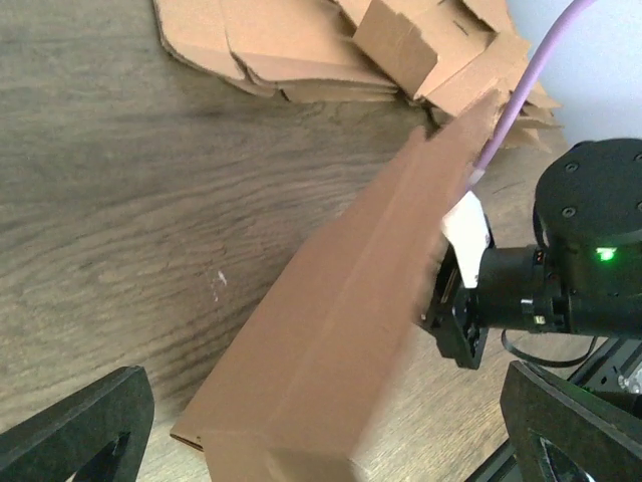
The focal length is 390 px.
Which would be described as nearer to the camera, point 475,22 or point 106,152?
point 106,152

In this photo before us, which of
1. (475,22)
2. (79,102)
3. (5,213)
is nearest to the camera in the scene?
(5,213)

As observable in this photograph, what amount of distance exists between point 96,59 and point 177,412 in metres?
0.277

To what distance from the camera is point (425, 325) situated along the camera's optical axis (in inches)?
10.57

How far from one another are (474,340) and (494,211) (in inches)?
11.03

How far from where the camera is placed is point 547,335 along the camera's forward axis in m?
0.488

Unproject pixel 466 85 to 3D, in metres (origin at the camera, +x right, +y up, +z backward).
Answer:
(0.171, 0.191, -0.471)

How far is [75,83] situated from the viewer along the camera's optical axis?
0.296m

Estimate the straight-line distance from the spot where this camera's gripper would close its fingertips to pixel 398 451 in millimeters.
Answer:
300

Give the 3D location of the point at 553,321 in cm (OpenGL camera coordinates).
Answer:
(13.9, -4.7, -23.8)

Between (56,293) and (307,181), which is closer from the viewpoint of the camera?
(56,293)

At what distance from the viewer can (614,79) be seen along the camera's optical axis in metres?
0.606

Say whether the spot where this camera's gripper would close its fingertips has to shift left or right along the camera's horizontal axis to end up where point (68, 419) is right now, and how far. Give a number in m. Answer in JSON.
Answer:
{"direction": "left", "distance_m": 0.044}

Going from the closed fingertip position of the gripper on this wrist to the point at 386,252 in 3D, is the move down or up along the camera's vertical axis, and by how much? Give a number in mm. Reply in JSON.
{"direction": "up", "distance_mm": 31}

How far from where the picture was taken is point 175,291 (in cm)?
29.2

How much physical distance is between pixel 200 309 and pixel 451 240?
7.43 inches

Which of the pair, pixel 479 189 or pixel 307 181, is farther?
pixel 479 189

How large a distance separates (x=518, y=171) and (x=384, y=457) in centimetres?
42.0

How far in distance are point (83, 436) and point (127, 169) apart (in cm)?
26.8

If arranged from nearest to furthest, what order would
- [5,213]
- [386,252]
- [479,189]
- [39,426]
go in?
[39,426] < [386,252] < [5,213] < [479,189]

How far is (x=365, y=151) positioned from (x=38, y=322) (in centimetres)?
32.2

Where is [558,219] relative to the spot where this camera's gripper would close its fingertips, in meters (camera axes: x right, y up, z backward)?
(0.105, 0.046, -0.081)

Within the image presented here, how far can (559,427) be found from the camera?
0.073 metres

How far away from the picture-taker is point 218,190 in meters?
0.329

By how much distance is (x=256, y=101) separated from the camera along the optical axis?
37.1 cm

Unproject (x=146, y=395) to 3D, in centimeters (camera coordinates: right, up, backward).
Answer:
(-4.3, -3.6, -9.4)

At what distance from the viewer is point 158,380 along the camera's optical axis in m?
0.271
